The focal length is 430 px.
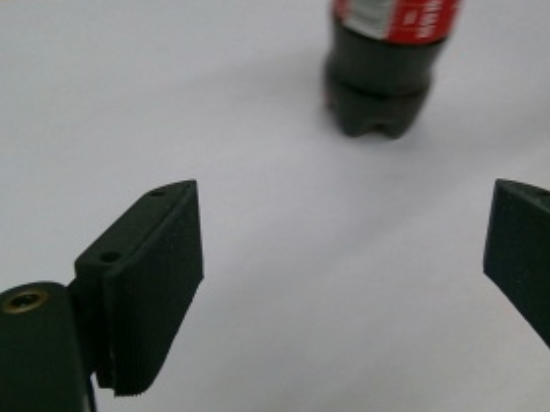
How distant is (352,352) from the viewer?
0.167 m

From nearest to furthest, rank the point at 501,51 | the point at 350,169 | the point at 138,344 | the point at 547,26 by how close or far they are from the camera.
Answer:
the point at 138,344 < the point at 350,169 < the point at 501,51 < the point at 547,26

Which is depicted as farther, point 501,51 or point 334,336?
point 501,51

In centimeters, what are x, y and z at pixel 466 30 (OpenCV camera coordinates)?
(14.8, -13.6, 31.4)

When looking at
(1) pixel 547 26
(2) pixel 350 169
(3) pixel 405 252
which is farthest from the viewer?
(1) pixel 547 26

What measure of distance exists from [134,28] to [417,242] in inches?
9.42

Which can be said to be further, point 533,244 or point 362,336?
point 362,336

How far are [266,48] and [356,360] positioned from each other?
214 mm

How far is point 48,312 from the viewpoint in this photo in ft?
0.225

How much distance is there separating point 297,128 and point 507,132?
0.419 ft

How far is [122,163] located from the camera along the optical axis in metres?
0.227

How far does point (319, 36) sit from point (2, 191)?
216mm

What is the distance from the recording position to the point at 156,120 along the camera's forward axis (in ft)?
0.810

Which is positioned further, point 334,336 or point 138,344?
point 334,336

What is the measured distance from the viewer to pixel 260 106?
255mm

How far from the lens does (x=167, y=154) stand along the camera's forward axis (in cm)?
23.1

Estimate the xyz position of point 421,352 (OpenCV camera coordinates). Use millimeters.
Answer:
(59, 59, 167)

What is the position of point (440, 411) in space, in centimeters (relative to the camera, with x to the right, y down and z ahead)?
(6.2, 7.7, 15.3)

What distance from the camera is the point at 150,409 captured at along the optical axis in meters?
0.156

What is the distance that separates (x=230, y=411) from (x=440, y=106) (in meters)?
0.209

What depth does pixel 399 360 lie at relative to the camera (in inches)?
6.49

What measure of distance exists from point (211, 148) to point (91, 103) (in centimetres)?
7.9

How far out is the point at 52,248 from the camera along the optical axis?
19.6cm
